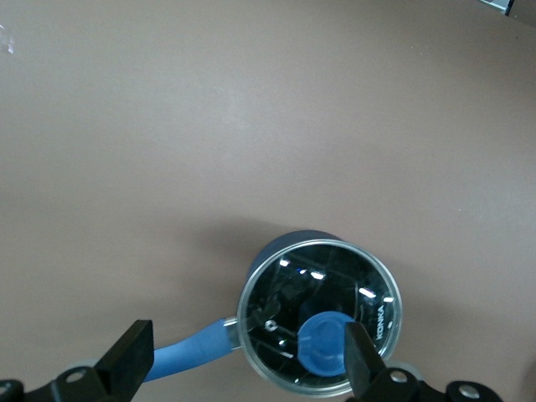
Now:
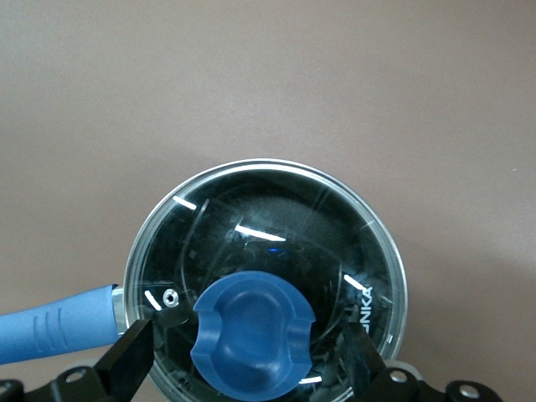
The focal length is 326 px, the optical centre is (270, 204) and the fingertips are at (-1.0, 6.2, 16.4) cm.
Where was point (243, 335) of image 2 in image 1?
[323, 342]
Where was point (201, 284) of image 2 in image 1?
[284, 313]
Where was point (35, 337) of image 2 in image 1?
[189, 357]
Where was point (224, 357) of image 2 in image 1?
[314, 355]
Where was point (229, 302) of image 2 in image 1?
[314, 327]
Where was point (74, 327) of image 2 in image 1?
[209, 348]
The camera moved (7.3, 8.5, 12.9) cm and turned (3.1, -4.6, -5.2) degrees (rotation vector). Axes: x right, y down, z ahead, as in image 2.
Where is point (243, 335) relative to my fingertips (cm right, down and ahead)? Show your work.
Same point in image 1: (323, 342)
Lens distortion: small
Without the rotation = (323, 342) rotated by (-3.1, 4.6, 5.2) degrees = (338, 371)
Parallax in x = 338 - 243 = 95 px
Pixels from centre = 338 - 270 = 68 px
Depth = (focal length * move right - pixels from centre * move ahead) / parallax = (326 * 7.3 - 68 * 12.9) / 95 = (2379.8 - 877.2) / 95 = 1502.6 / 95 = 15.8 cm
Right of the camera = (x - centre x) * depth / focal length = (243 - 270) * 15.8 / 326 = -1.3 cm
Down from the camera = (y - centre y) * depth / focal length = (335 - 204) * 15.8 / 326 = 6.3 cm
Offset = (right, down, depth) - fingertips = (-1.3, 6.3, 15.8) - (-1.0, 6.2, 16.4) = (-0.3, 0.1, -0.6) cm
If I closed now, would that point be between the fingertips? yes
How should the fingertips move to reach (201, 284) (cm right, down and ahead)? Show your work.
Same point in image 1: (284, 313)
Lens distortion: small
Without the rotation = (284, 313) rotated by (-3.1, 4.6, 5.2) degrees = (300, 336)
Parallax in x = 300 - 201 = 99 px
Pixels from centre = 300 - 270 = 30 px
Depth = (focal length * move right - pixels from centre * move ahead) / parallax = (326 * 7.3 - 30 * 12.9) / 99 = (2379.8 - 387) / 99 = 1992.8 / 99 = 20.1 cm
Right of the camera = (x - centre x) * depth / focal length = (201 - 270) * 20.1 / 326 = -4.3 cm
Down from the camera = (y - centre y) * depth / focal length = (284 - 204) * 20.1 / 326 = 4.9 cm
Offset = (right, down, depth) - fingertips = (-4.3, 4.9, 20.1) - (-1.0, 6.2, 16.4) = (-3.3, -1.3, 3.7) cm
If I closed now, would that point be between the fingertips? no
